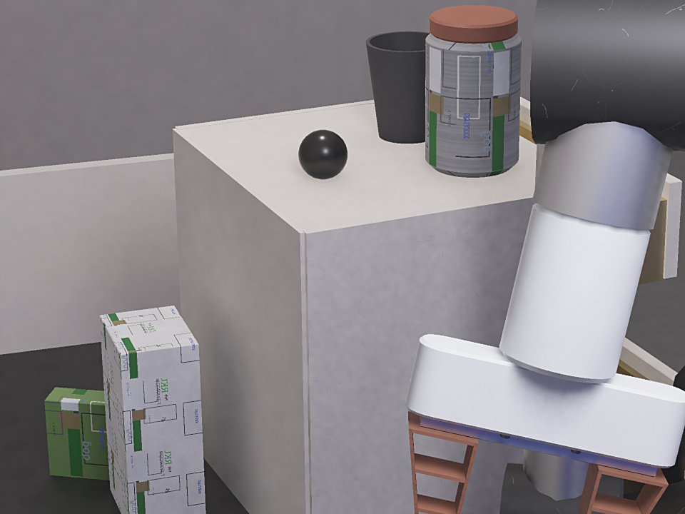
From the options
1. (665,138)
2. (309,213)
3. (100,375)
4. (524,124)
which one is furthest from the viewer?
(100,375)

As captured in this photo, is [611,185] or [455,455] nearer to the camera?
[611,185]

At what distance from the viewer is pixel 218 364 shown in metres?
1.640

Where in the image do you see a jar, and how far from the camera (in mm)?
[472,91], 1492 mm

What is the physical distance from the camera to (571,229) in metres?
0.857

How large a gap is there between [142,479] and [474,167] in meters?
0.378

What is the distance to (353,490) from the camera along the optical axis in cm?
149.8

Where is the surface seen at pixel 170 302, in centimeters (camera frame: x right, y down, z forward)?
(-20.0, 5.3, 220.9)

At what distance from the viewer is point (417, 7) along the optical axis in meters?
4.513

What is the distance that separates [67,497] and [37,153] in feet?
8.173

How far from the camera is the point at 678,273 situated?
12.590 feet

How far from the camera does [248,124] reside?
65.68 inches

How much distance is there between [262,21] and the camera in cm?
428.7

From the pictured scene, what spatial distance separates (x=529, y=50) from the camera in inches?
186.62

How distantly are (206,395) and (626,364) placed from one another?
379mm

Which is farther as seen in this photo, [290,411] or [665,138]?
[290,411]

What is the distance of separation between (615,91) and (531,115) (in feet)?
0.130

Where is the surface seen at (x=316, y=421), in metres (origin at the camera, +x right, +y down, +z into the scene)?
(-0.020, 0.127, 1.463)

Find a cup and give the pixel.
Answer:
[399, 85]
